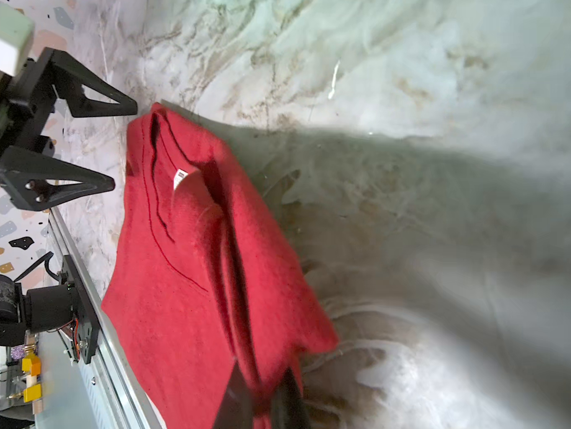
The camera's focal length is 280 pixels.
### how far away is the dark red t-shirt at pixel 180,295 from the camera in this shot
About 21.4 cm.

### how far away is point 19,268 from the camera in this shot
About 62.2 cm.

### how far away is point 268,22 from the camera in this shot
About 18.0 cm.

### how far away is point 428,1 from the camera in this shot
About 12.2 cm.

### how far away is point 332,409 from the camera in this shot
About 14.5 cm.

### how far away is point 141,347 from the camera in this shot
About 24.2 cm.

